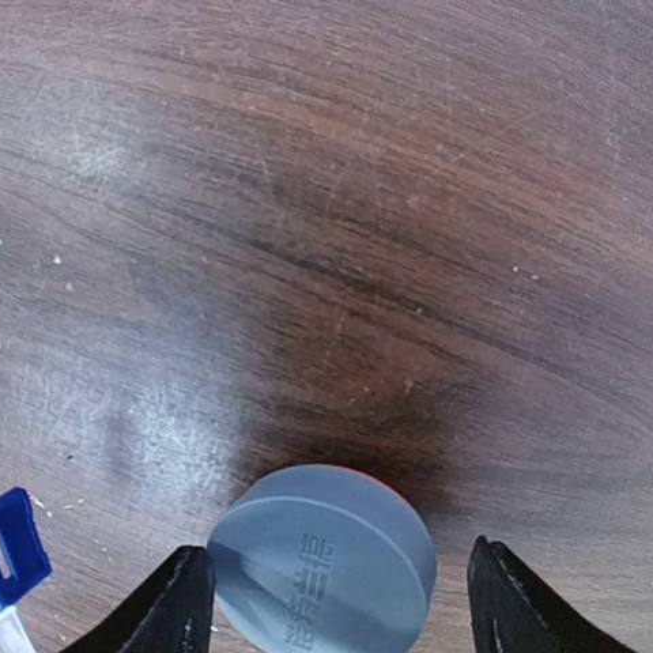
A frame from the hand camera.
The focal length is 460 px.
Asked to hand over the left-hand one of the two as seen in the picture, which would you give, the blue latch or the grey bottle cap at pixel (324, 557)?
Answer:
The blue latch.
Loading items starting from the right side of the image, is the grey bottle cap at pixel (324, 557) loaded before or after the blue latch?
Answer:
Before.
